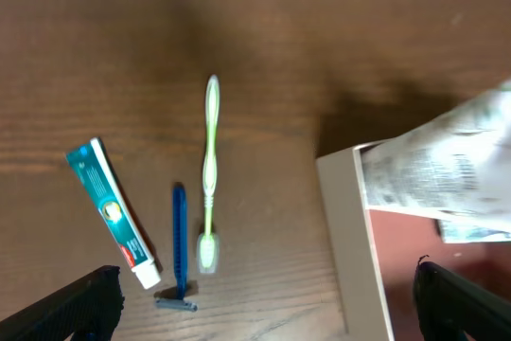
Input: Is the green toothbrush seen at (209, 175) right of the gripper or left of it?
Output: left
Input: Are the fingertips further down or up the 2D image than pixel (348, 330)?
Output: up
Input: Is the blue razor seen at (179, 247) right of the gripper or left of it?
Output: left
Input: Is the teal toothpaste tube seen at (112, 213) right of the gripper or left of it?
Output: left
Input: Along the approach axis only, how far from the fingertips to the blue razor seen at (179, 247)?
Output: 16.7 cm
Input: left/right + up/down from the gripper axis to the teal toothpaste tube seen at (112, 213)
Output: left by 13.5 cm / down by 8.5 cm
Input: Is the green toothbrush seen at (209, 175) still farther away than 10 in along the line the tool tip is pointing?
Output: no
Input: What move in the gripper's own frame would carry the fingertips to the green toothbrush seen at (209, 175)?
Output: left by 5.1 cm / down by 6.5 cm / forward by 20.0 cm
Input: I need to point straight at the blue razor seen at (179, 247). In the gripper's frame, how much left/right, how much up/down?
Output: left by 8.1 cm / down by 12.8 cm
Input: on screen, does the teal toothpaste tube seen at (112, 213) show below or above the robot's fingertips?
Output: above
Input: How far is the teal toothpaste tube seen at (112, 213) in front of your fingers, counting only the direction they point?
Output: 16.2 cm
